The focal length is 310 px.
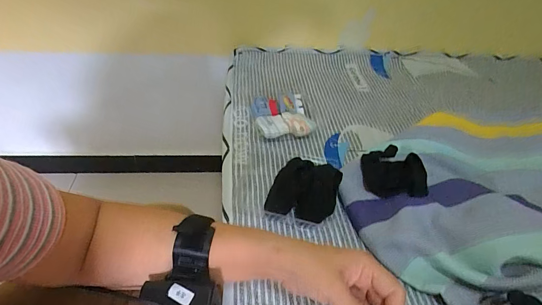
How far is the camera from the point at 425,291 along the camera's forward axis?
376 mm

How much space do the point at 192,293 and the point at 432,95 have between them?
72.0cm

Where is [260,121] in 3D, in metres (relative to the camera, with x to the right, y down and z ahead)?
(-0.019, -0.056, 0.566)

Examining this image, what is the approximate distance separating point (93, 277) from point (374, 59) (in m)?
0.787

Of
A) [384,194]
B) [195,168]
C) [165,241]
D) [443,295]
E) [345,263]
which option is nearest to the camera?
[345,263]

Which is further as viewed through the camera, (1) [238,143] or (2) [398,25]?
(2) [398,25]

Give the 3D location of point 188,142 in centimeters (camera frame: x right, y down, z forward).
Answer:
(-27.3, -3.2, 101.8)

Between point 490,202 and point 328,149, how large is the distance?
260 millimetres

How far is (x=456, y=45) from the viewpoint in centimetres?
98.5

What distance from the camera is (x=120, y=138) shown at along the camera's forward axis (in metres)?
0.982

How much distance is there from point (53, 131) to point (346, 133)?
87.4 cm

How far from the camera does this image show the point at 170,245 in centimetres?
30.2

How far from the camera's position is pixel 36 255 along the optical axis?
252 millimetres

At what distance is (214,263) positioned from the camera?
0.297 metres

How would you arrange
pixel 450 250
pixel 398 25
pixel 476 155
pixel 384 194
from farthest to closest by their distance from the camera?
pixel 398 25, pixel 476 155, pixel 384 194, pixel 450 250

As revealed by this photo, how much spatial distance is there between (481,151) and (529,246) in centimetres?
23.1

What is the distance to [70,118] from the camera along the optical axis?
927mm

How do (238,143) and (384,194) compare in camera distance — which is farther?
(238,143)

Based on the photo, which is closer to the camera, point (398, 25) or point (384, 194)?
point (384, 194)

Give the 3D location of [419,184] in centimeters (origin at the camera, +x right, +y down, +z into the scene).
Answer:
(22.1, 4.7, 45.9)

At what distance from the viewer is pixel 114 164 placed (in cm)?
102.6

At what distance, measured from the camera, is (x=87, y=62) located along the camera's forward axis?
835mm

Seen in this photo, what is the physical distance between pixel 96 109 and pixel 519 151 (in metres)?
1.050
